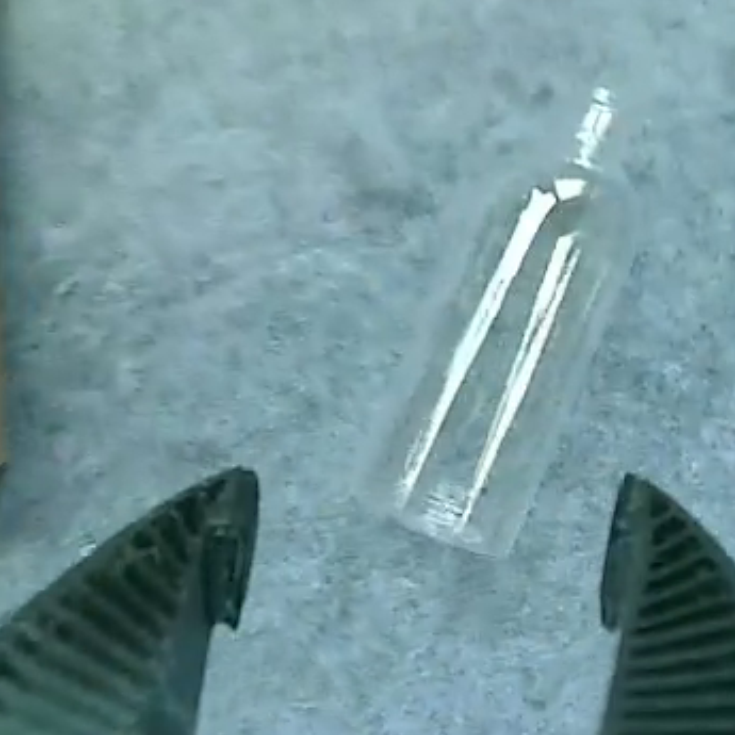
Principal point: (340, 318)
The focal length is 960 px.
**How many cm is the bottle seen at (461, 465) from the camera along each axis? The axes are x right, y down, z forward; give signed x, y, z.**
[3.1, 3.8, 24.9]

